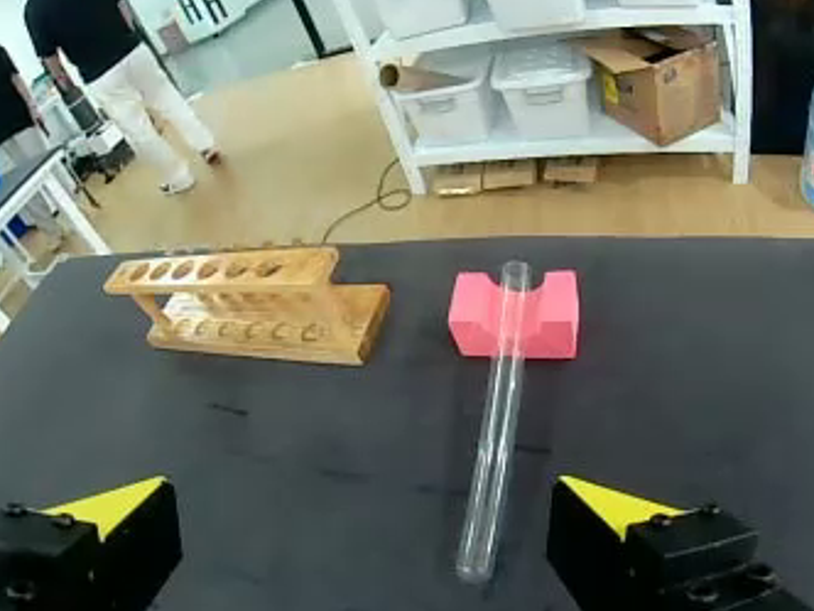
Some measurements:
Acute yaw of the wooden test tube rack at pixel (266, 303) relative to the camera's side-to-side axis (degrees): 15
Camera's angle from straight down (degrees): 46
